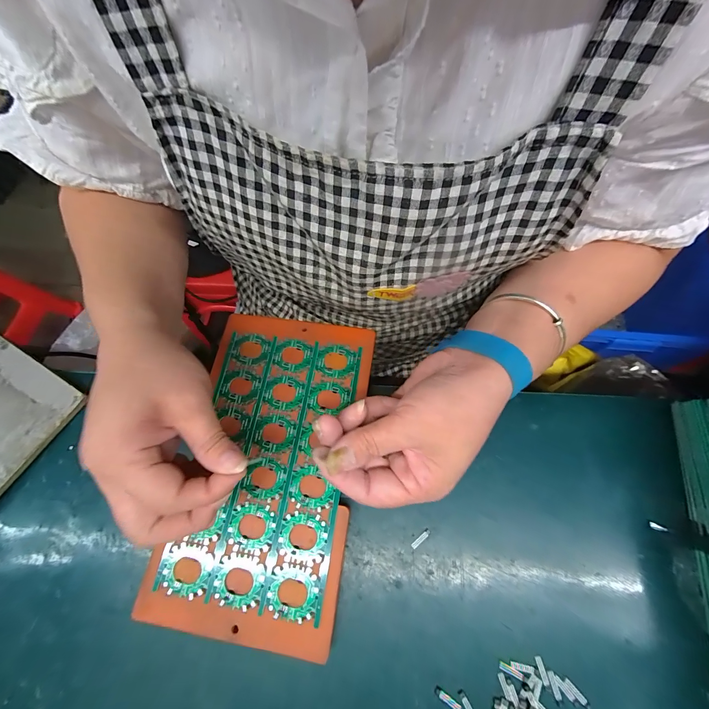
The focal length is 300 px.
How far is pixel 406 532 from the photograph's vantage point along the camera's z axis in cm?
23.4

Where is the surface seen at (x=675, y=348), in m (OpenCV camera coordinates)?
(0.757, -0.015, 0.720)

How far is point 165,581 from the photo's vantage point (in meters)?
0.217

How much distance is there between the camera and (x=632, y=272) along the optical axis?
0.239 m

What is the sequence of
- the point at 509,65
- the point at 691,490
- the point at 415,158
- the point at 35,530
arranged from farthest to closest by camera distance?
1. the point at 35,530
2. the point at 691,490
3. the point at 415,158
4. the point at 509,65

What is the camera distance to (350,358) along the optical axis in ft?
0.878

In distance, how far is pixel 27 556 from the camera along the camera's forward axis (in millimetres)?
242

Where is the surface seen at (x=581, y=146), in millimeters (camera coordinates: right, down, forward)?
(109, -100, 147)

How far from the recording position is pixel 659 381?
50.7cm

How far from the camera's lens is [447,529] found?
0.232 m

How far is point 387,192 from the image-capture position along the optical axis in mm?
162

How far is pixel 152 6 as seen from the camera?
0.461 ft

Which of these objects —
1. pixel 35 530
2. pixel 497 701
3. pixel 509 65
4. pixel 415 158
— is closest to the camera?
pixel 509 65

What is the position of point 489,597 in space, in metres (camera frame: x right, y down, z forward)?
(0.098, 0.175, 0.220)

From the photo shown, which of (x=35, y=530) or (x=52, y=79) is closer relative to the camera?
(x=52, y=79)

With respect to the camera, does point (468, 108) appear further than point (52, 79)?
No

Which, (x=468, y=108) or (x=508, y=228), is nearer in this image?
(x=468, y=108)

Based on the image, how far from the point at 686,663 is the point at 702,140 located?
0.317 meters

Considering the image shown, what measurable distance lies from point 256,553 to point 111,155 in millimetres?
322

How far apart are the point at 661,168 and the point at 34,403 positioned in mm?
492

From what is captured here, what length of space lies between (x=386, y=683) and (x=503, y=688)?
7.7cm

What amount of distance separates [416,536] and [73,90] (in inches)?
14.32

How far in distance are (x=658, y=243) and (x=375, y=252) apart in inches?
8.58
